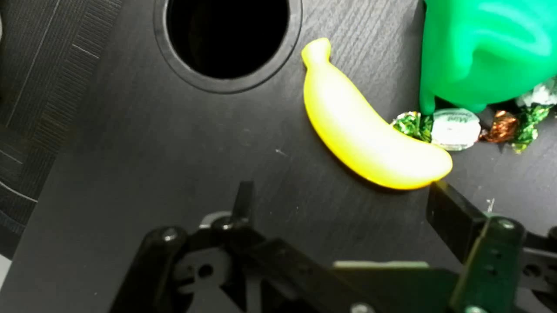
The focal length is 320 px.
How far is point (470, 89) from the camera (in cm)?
13.5
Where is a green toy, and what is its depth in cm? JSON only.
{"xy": [490, 48], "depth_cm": 11.9}
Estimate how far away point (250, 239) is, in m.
0.103
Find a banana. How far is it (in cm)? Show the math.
Location: (399, 162)
Edges: (307, 74), (425, 185)
Size in the image = √((425 - 307)² + (185 - 74)²) = 162 px
Real size ≈ 8.6 cm
Depth = focal length × real size / size in the image = 320 × 8.6 / 162 = 17.0 cm
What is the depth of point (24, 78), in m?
1.036
